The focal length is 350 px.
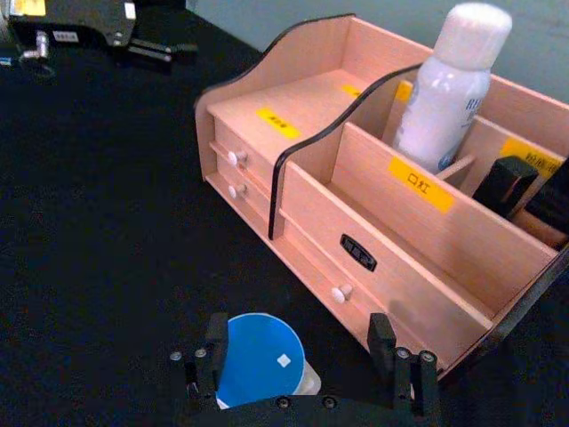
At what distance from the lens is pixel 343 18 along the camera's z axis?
350mm

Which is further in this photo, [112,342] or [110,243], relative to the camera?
[110,243]

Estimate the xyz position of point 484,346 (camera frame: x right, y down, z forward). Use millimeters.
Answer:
(95, 62, 163)

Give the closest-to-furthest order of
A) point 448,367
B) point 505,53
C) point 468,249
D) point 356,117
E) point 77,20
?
1. point 448,367
2. point 468,249
3. point 356,117
4. point 77,20
5. point 505,53

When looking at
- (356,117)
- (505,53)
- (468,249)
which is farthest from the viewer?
(505,53)

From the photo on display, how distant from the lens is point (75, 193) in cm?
33.4

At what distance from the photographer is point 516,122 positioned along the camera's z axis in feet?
0.899

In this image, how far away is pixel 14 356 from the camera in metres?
0.228

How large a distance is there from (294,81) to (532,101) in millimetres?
208

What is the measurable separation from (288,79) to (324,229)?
184mm

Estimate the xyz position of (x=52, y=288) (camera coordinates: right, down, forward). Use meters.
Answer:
(-0.174, 0.057, 0.263)

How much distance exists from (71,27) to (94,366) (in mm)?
275

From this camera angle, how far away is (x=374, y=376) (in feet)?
0.782

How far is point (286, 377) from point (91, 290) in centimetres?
17.3

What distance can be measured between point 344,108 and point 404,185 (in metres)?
0.119

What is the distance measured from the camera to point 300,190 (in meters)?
0.251

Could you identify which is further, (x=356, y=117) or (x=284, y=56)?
(x=284, y=56)

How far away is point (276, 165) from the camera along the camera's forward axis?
0.832ft

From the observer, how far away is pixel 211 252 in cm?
30.1

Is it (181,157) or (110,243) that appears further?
(181,157)

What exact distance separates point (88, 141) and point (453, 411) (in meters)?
0.425

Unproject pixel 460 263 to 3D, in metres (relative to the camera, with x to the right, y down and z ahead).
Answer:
(0.120, 0.034, 0.234)

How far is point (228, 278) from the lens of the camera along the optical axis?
0.929ft
